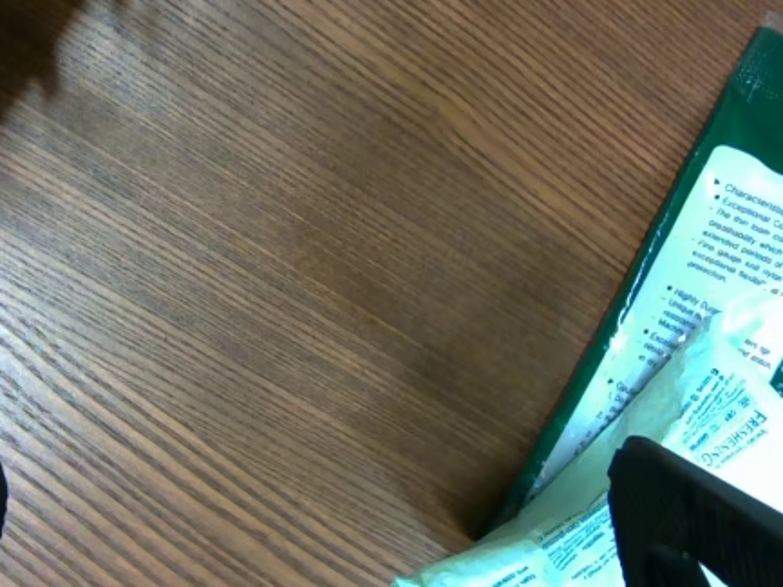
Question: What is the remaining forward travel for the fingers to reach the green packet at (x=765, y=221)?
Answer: The green packet at (x=765, y=221): 9.2 centimeters.

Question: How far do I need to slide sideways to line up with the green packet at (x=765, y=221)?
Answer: 13.7 centimeters right to line up with the green packet at (x=765, y=221).

